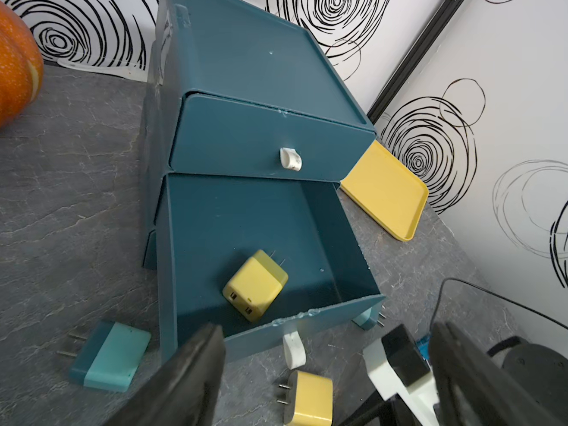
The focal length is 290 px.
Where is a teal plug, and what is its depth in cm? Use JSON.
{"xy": [106, 363], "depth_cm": 23.3}
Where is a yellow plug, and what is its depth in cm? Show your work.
Location: (252, 289)
Endpoints: (238, 270), (273, 300)
Apparent size = sqrt((273 - 238)^2 + (300 - 270)^2) = 46 px
True size ≈ 4.0 cm
Distance from the camera = focal length * true size / apparent size = 290 * 4.0 / 46 = 25.2 cm
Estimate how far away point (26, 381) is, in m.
0.224
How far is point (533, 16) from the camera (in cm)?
64.1
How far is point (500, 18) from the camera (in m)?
0.691
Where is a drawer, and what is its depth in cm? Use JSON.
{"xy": [221, 217], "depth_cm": 31.2}
